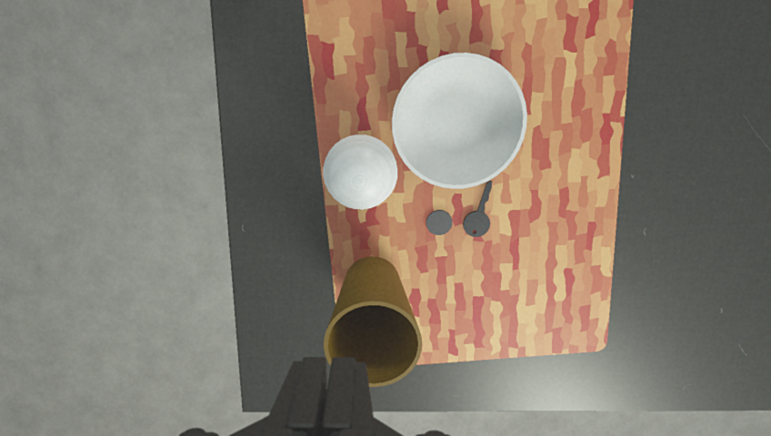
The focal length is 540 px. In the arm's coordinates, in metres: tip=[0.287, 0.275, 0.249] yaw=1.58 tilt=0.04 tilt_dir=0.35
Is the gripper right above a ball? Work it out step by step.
Ball: pixel (360, 172)
Spot straight below the gripper: (356, 156)
Error right in the picture ≈ 0.004 m
Error up in the picture ≈ -0.011 m
Picture right, in the arm's axes = (cos(yaw), sin(yaw)) = (cos(1.58), sin(1.58)) = (-0.009, 1.000)
Picture up, in the arm's axes = (-sin(yaw), cos(yaw)) = (-1.000, -0.009)
Move = error right * picture right + error up * picture up = 0.004 * (-0.009, 1.000) + (-0.011) * (-1.000, -0.009) = (0.011, 0.004) m
Target = tip + move = (0.287, 0.275) + (0.011, 0.004) = (0.298, 0.279) m
Length of the move = sqrt(0.011^2 + 0.004^2) = 0.012 m
Lined up (within 0.02 m)? 0.012 < 0.02, so yes
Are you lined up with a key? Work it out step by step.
Key: pixel (478, 216)
Spot straight below the gripper: (356, 156)
Error right in the picture ≈ 0.107 m
Error up in the picture ≈ -0.063 m
Picture right, in the arm's axes = (cos(yaw), sin(yaw)) = (cos(1.58), sin(1.58)) = (-0.009, 1.000)
Picture up, in the arm's axes = (-sin(yaw), cos(yaw)) = (-1.000, -0.009)
Move = error right * picture right + error up * picture up = 0.107 * (-0.009, 1.000) + (-0.063) * (-1.000, -0.009) = (0.062, 0.108) m
Target = tip + move = (0.287, 0.275) + (0.062, 0.108) = (0.349, 0.383) m
Length of the move = sqrt(0.062^2 + 0.108^2) = 0.125 m
Lined up (within 0.02 m)? 0.125 >= 0.02, so no
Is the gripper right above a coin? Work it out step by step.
Coin: pixel (439, 222)
Spot straight below the gripper: (356, 156)
Error right in the picture ≈ 0.073 m
Error up in the picture ≈ -0.070 m
Picture right, in the arm's axes = (cos(yaw), sin(yaw)) = (cos(1.58), sin(1.58)) = (-0.009, 1.000)
Picture up, in the arm's axes = (-sin(yaw), cos(yaw)) = (-1.000, -0.009)
Move = error right * picture right + error up * picture up = 0.073 * (-0.009, 1.000) + (-0.070) * (-1.000, -0.009) = (0.069, 0.074) m
Target = tip + move = (0.287, 0.275) + (0.069, 0.074) = (0.356, 0.349) m
Length of the move = sqrt(0.069^2 + 0.074^2) = 0.101 m
Lined up (within 0.02 m)? 0.101 >= 0.02, so no
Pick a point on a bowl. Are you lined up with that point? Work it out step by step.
Bowl: pixel (459, 120)
Spot straight below the gripper: (356, 156)
Error right in the picture ≈ 0.084 m
Error up in the picture ≈ 0.021 m
Picture right, in the arm's axes = (cos(yaw), sin(yaw)) = (cos(1.58), sin(1.58)) = (-0.009, 1.000)
Picture up, in the arm's axes = (-sin(yaw), cos(yaw)) = (-1.000, -0.009)
Move = error right * picture right + error up * picture up = 0.084 * (-0.009, 1.000) + 0.021 * (-1.000, -0.009) = (-0.022, 0.084) m
Target = tip + move = (0.287, 0.275) + (-0.022, 0.084) = (0.265, 0.359) m
Length of the move = sqrt((-0.022)^2 + 0.084^2) = 0.087 m
Lined up (within 0.02 m)? 0.087 >= 0.02, so no
